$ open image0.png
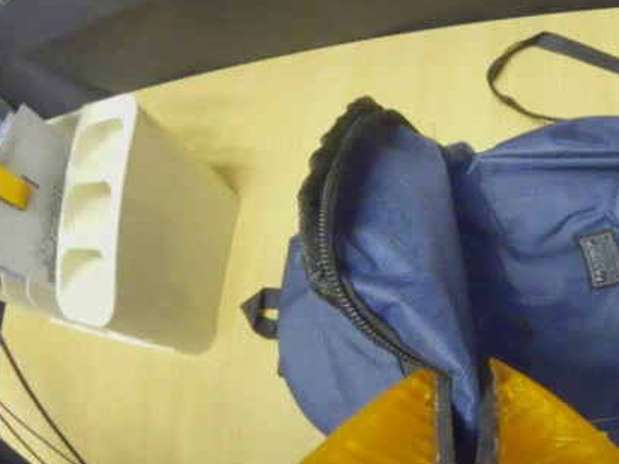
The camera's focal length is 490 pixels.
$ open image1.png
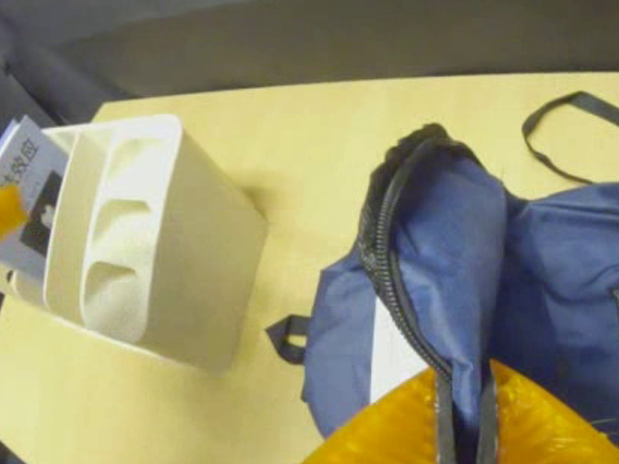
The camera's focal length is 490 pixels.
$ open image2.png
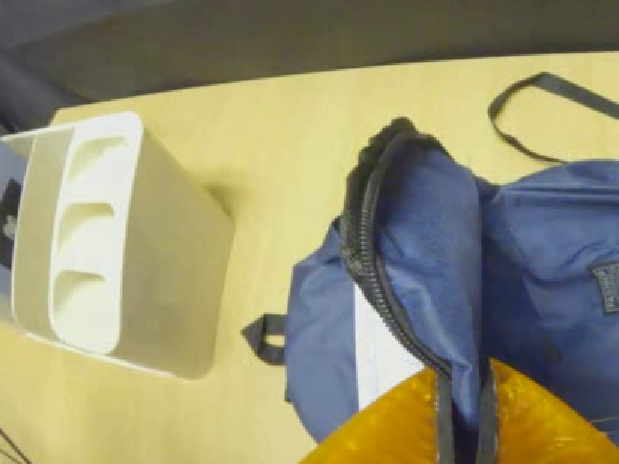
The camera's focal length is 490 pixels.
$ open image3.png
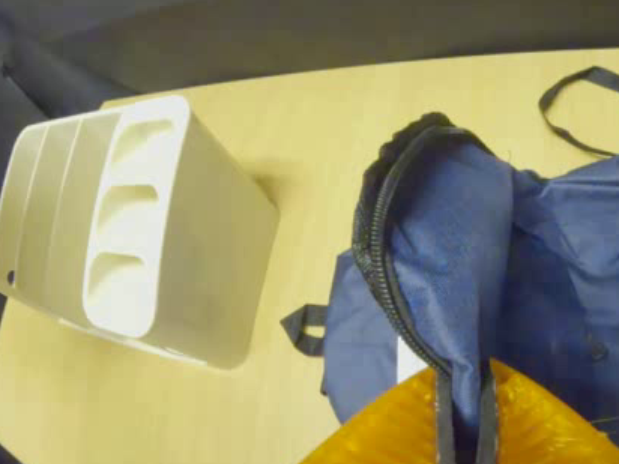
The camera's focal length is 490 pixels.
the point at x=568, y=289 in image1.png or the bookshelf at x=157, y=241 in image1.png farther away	bookshelf at x=157, y=241 in image1.png
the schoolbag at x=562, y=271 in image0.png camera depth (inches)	14
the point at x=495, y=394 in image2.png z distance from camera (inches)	5
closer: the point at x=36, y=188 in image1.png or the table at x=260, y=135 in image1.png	point at x=36, y=188 in image1.png
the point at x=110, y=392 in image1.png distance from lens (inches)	24
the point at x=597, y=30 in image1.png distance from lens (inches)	18
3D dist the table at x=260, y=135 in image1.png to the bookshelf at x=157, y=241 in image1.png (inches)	13
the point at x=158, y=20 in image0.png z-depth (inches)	27
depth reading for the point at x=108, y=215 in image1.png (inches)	20
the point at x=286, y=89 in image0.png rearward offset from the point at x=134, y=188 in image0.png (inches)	9
